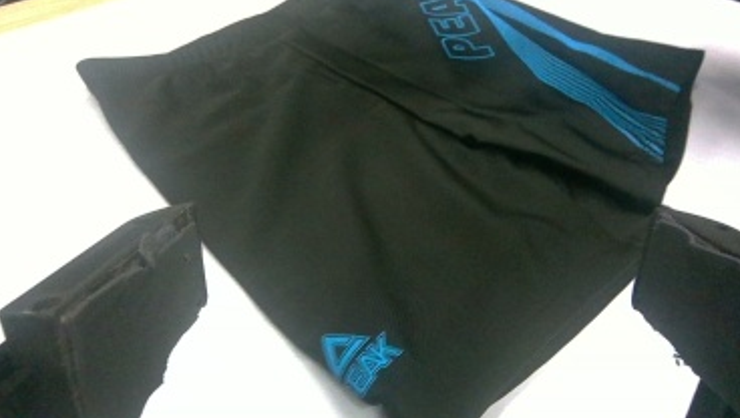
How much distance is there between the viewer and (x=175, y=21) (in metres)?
0.371

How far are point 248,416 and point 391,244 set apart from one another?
102 mm

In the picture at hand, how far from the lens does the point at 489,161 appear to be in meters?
0.268

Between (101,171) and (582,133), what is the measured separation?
29.2 centimetres

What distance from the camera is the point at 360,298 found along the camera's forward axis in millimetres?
201

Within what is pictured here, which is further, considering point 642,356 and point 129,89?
point 129,89

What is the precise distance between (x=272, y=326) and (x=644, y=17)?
1.474ft

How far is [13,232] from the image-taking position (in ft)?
0.746

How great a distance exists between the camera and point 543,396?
0.615ft

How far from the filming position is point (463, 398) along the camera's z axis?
0.570 ft

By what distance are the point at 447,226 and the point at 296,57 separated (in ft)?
0.600

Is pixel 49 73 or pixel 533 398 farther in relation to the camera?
pixel 49 73

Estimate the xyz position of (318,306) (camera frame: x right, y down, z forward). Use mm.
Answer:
(-23, 45, 200)

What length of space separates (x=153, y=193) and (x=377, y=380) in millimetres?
165

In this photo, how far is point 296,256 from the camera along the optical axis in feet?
0.720

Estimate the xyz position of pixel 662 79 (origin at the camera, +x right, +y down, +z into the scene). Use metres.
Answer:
(0.231, -0.103, 0.337)

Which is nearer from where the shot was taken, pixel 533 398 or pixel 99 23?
pixel 533 398

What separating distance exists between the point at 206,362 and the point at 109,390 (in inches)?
5.38

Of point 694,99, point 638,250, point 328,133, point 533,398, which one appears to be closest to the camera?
point 533,398

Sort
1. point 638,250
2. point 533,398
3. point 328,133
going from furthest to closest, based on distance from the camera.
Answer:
point 328,133
point 638,250
point 533,398

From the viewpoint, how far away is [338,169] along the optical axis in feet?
0.849

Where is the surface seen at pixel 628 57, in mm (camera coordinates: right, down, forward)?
(215, -126, 356)

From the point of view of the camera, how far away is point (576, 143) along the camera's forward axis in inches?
10.41
